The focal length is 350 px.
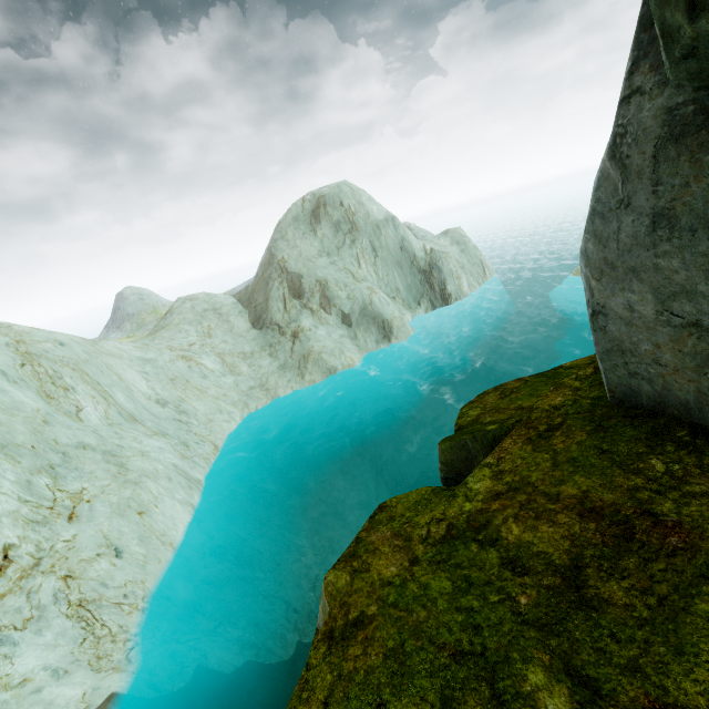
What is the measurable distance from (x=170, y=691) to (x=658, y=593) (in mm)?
12926

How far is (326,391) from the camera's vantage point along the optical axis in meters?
24.8

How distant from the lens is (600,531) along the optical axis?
2822 mm

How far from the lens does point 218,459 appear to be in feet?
62.2

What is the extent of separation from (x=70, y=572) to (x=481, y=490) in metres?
13.3

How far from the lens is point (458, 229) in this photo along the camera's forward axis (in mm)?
40281

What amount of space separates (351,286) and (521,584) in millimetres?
27794

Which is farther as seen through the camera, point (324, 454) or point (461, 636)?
point (324, 454)

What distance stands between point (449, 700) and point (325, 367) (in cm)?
2334

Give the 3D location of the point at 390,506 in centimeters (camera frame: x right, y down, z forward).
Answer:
(44, 188, 437)

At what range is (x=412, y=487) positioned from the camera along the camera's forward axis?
22.5m

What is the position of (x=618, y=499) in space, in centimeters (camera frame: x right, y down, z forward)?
(221, 121, 296)

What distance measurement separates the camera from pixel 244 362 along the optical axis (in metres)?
26.4

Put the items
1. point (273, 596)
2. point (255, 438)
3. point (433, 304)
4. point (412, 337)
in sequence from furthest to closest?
point (433, 304)
point (412, 337)
point (255, 438)
point (273, 596)

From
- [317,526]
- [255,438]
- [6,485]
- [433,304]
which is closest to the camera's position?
[6,485]

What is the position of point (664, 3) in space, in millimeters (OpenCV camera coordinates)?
(1575, -1784, 1804)

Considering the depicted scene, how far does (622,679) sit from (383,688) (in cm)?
148

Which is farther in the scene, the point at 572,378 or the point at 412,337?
the point at 412,337

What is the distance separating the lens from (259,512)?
17984 mm

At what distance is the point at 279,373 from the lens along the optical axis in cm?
2536

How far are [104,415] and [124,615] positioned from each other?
8197 millimetres

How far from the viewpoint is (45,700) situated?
8.47m

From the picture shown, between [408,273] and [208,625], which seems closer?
[208,625]
